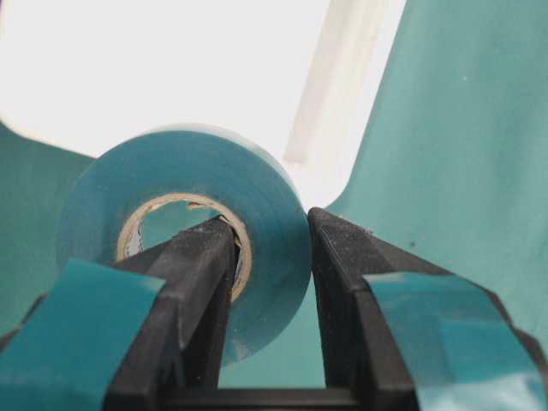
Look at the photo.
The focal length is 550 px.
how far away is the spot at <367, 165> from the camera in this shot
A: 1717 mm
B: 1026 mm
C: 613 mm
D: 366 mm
D
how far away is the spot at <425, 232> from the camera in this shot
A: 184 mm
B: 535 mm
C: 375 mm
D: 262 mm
C
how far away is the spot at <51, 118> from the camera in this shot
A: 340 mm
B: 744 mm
A
